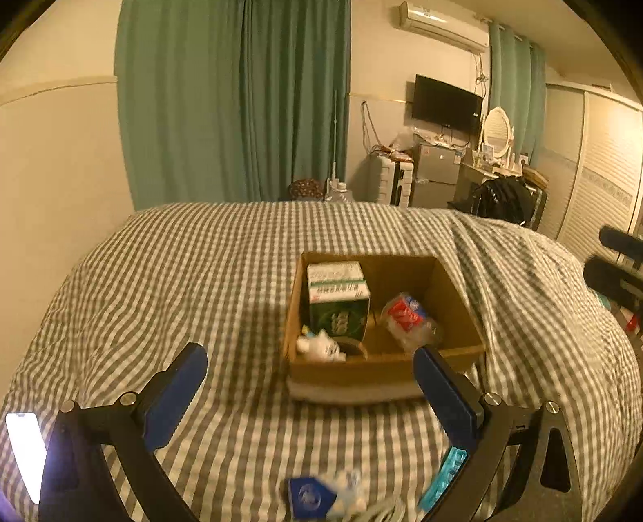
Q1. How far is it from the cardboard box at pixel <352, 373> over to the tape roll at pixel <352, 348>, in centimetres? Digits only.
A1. 9.4

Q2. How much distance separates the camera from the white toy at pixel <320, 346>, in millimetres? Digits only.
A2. 276

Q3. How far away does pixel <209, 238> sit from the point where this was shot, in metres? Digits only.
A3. 0.532

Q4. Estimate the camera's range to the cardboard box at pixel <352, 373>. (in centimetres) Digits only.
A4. 21.2

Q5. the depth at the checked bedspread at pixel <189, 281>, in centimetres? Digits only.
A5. 42.6

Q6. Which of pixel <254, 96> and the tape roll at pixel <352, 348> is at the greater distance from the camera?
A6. pixel <254, 96>

